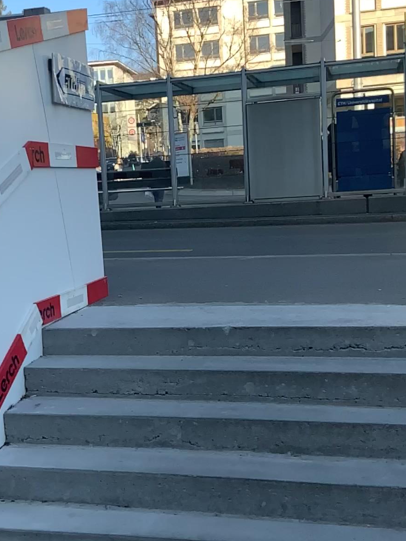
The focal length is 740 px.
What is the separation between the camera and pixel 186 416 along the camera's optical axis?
12.0 ft

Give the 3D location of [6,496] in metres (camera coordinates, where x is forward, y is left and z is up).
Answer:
(3.45, 0.92, -1.06)

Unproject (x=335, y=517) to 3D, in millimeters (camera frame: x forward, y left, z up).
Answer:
(3185, -563, -1049)

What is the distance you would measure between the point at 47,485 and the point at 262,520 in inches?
40.4

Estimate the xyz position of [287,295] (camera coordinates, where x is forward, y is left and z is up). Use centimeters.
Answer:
(467, -53, -16)

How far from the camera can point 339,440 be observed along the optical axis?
11.4ft

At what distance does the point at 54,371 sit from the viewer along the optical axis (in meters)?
4.02

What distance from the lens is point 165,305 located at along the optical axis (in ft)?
15.1

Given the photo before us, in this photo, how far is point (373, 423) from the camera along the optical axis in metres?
3.46

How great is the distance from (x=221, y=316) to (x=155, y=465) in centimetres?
111

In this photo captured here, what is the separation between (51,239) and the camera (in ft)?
15.6

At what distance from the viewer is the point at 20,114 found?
14.1 feet

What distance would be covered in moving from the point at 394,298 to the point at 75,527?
2232 millimetres

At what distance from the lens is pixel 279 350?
401 cm

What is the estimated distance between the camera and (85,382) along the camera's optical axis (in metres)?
3.96
